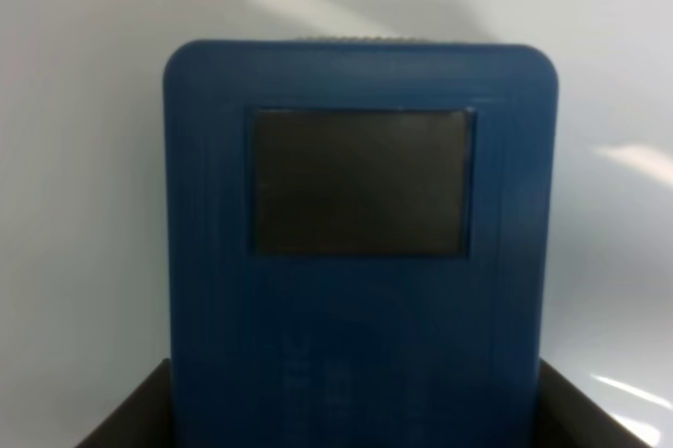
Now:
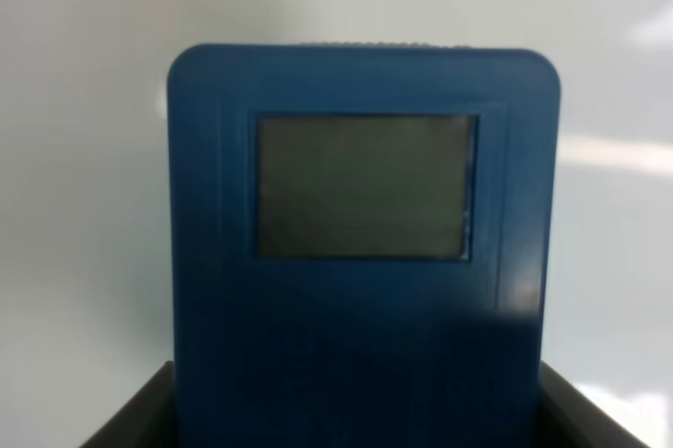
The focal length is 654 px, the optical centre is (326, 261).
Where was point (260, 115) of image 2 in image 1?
moved
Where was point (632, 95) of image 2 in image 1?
out of view
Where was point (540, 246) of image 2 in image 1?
moved
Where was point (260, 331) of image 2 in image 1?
moved
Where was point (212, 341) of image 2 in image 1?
moved
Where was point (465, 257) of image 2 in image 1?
moved
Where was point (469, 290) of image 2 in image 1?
moved
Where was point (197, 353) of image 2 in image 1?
moved
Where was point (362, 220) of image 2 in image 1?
moved
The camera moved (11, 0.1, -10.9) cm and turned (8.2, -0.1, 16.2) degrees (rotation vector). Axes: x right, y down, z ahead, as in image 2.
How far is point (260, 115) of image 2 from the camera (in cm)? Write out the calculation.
Match in image 1: it moved, so can't triangulate
Depth ≈ 9.8 cm
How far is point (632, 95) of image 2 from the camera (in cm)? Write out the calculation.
Match in image 1: out of view, so can't triangulate
Depth ≈ 21.0 cm
